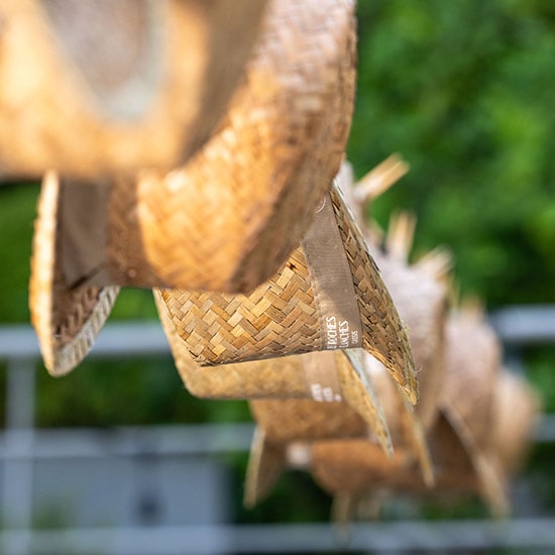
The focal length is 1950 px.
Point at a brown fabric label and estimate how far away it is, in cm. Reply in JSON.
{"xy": [331, 282], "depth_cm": 153.3}
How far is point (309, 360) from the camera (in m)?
1.869
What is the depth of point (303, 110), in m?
1.284
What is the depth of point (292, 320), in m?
1.545
